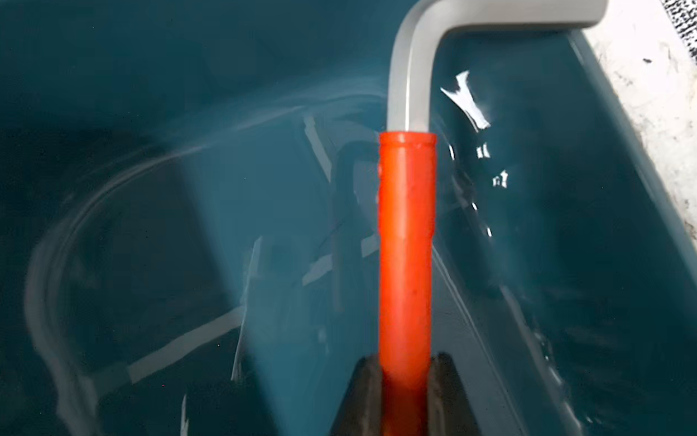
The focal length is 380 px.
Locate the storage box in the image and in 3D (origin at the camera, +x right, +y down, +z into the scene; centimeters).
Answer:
(171, 16), at (-3.7, -4.0, 8.2)

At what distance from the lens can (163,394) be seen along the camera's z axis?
0.122 metres

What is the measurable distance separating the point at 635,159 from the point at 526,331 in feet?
0.242

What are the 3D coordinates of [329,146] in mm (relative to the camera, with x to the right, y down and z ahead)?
(-6, -24, 134)

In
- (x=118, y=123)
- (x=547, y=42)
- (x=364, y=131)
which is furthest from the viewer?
(x=364, y=131)

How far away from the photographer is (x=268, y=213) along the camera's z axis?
5.09 inches

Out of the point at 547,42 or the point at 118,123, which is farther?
the point at 118,123

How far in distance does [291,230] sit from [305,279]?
0.016 metres

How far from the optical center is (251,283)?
127mm

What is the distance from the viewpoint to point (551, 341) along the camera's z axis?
0.138 metres

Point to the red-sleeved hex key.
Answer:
(405,220)

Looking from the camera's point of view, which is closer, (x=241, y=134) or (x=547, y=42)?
(x=547, y=42)

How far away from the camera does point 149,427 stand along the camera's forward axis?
0.120 meters

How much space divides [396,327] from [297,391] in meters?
0.063

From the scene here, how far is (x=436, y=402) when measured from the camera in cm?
7.9

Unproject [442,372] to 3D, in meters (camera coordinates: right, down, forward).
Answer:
(0.022, 0.032, 0.087)

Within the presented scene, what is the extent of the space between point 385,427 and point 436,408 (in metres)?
0.011

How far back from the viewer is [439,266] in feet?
0.447

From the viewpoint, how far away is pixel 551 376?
14.0 centimetres
